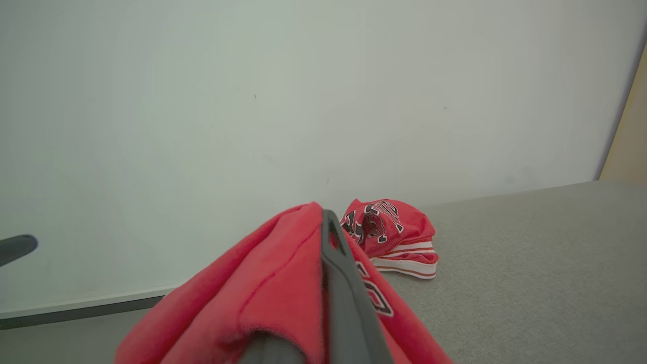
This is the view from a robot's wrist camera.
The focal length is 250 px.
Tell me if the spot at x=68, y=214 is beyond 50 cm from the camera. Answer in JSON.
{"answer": true}
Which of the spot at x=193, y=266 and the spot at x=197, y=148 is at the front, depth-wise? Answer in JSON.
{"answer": "spot at x=197, y=148"}
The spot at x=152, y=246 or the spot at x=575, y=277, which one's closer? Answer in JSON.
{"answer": "spot at x=575, y=277"}
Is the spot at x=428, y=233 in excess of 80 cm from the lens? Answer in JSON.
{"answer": false}
